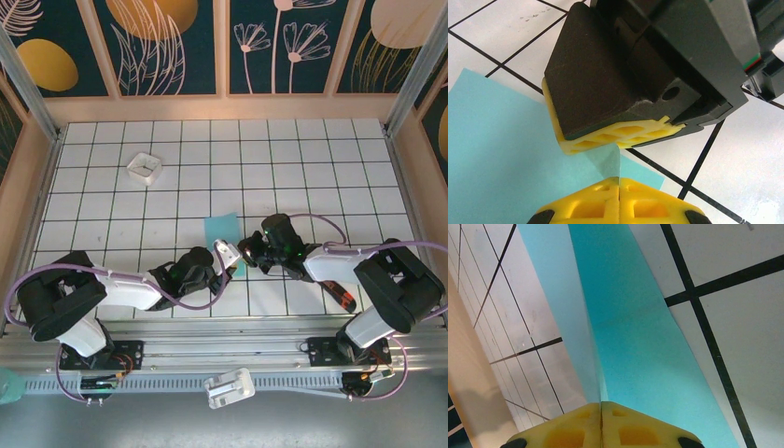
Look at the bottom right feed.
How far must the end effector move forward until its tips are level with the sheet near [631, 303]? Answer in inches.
1.5 in.
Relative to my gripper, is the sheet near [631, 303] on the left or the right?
Right.
